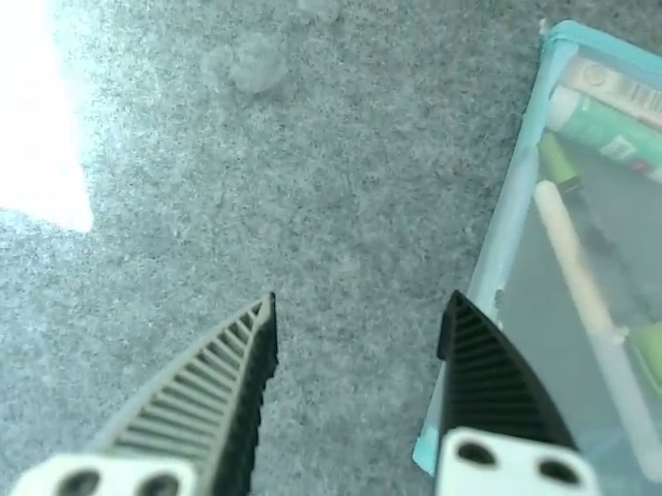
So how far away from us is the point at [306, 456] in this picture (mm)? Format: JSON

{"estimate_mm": 218}

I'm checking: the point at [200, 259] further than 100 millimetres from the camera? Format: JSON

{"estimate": true}

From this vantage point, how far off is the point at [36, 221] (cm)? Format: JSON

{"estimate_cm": 22.9}

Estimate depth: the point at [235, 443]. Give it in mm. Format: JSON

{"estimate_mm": 85}

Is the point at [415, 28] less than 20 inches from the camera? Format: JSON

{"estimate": true}

